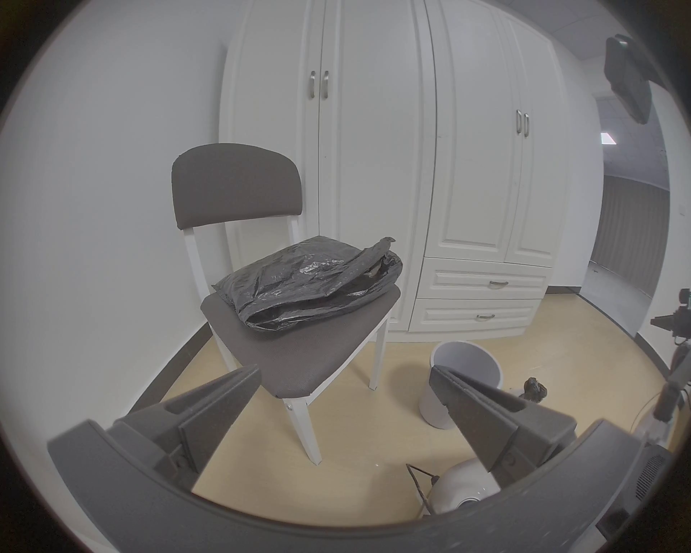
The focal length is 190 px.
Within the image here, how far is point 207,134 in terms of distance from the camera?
0.576 meters

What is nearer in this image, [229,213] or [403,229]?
[229,213]

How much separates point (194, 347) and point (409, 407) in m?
1.005

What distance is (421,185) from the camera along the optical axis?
579 millimetres

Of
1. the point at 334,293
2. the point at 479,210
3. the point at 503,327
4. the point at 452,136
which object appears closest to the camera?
the point at 334,293

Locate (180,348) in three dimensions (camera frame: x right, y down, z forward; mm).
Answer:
(-765, 331, 659)

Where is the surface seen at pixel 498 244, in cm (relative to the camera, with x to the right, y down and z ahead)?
(64.2, -14.0, 64.1)

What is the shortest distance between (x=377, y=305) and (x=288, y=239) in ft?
1.399

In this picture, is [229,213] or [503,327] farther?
[503,327]

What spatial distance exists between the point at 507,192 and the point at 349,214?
64.3 cm

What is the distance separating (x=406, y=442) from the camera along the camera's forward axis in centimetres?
45.0

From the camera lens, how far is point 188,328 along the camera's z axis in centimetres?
72.4

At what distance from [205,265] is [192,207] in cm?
50.4

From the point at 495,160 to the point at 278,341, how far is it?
0.889 meters

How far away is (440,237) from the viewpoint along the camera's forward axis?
25.60 inches

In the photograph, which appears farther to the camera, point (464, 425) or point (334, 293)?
point (334, 293)

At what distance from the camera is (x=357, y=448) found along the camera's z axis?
442 millimetres

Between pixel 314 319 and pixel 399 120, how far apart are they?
0.659 meters

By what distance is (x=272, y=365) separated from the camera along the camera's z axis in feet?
0.773

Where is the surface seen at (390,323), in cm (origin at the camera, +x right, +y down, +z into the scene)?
(20.6, 21.2, 83.0)

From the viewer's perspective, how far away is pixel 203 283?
40.2cm

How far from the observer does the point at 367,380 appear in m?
0.688

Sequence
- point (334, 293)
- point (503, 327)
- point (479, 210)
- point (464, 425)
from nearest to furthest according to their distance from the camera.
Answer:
point (464, 425)
point (334, 293)
point (479, 210)
point (503, 327)
